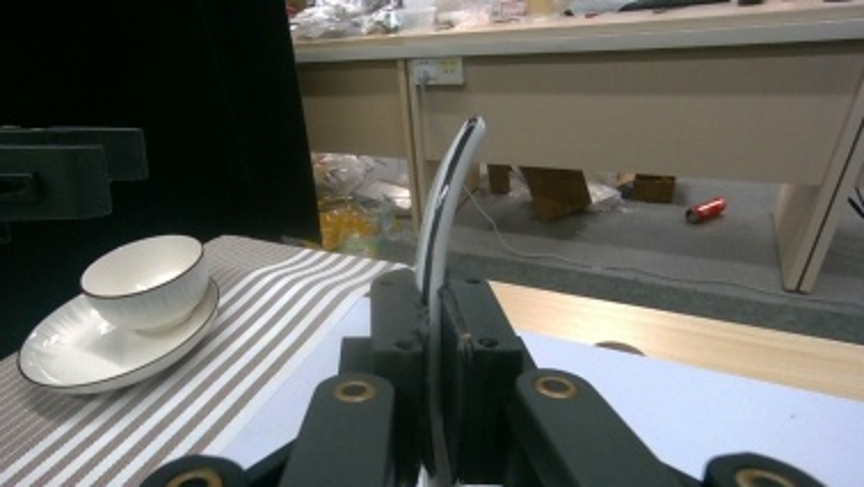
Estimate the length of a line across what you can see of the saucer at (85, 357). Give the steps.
Actual size ≈ 17.2 cm
Opposite edges: (20, 351), (204, 332)
Size in the image = √((204 - 20)² + (351 - 332)²) = 185 px
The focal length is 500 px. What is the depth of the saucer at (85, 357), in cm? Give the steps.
Depth = focal length · actual size / size in the image = 500 · 17.2 / 185 = 46.5 cm
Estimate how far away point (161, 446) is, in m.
0.371
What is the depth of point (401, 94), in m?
1.705
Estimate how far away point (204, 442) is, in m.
0.370
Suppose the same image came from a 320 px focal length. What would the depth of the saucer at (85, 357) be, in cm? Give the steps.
Depth = focal length · actual size / size in the image = 320 · 17.2 / 185 = 29.8 cm
